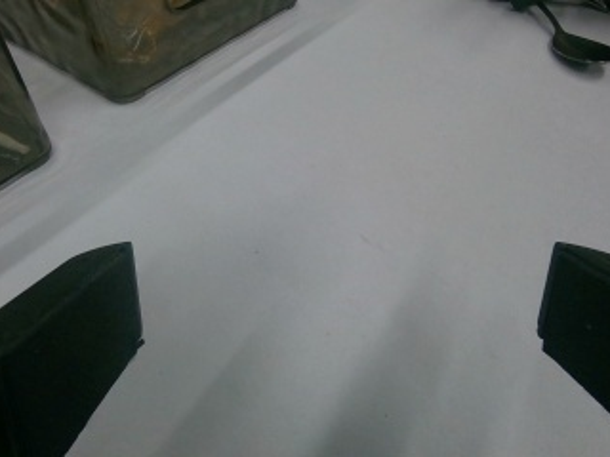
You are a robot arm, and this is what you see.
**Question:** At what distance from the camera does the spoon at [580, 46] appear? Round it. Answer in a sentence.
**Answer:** The distance between the camera and the spoon at [580, 46] comes out to 27 centimeters.

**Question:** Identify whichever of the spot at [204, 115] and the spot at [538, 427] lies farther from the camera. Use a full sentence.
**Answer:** When the spot at [204, 115] and the spot at [538, 427] are compared by camera distance, the farther is the spot at [204, 115].

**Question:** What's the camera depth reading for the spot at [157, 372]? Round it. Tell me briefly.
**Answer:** The spot at [157, 372] is at a depth of 12 centimeters.

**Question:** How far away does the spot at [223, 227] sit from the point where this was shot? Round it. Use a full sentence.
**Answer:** The z-distance from the camera to the spot at [223, 227] is 16 centimeters.

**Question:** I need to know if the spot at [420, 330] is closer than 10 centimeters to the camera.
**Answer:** no

